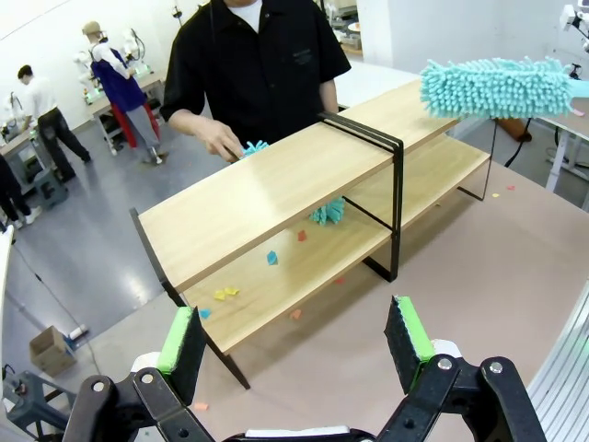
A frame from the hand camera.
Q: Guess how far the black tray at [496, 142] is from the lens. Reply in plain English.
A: I don't see a black tray.
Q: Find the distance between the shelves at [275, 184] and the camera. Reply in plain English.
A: It's roughly 51.7 centimetres from the lens.
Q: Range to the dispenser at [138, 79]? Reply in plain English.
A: This photo doesn't show any dispenser.
